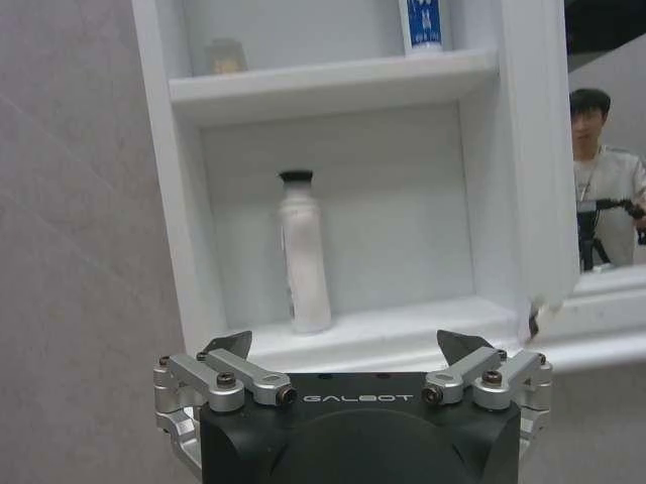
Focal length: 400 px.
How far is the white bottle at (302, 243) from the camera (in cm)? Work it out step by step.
True span ~ 14.5 cm
Edge pixels: (295, 171), (312, 331)
Span in pixels = sqrt((312 - 295)**2 + (331 - 171)**2) = 161 px
Distance from the camera = focal length * true span / span in pixels = 400 * 14.5 / 161 = 36.0 cm
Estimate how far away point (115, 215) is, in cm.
39.8
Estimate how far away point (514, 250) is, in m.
0.326
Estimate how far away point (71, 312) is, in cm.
40.0
